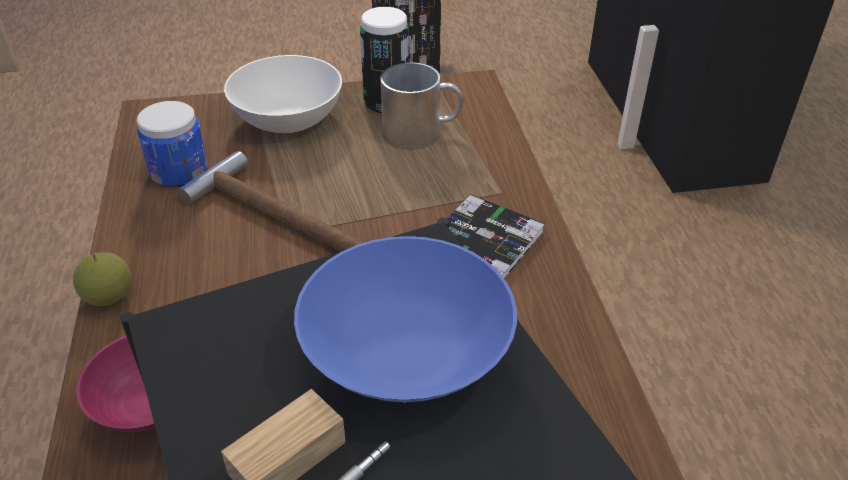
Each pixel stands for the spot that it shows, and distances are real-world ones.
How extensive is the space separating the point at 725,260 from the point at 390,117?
1405 mm

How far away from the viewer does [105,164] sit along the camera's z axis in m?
2.586

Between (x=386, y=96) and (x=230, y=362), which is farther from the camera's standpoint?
(x=386, y=96)

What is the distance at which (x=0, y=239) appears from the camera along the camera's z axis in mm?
2311

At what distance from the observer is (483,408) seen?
622 mm

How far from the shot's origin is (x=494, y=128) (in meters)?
1.268

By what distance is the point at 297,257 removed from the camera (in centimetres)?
104.2

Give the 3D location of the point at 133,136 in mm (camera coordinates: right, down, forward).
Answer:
(-454, -162, 1250)

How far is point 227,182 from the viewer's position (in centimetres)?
112.3

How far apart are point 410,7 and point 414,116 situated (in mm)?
1603

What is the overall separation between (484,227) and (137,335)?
516 millimetres

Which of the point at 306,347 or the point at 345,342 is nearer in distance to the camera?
the point at 306,347

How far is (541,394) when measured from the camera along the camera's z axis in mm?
632

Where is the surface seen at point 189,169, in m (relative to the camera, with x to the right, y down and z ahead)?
(-0.334, -0.100, 1.140)

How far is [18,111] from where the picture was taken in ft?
9.256

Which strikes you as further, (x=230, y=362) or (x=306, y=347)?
(x=230, y=362)

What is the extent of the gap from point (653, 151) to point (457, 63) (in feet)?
2.902
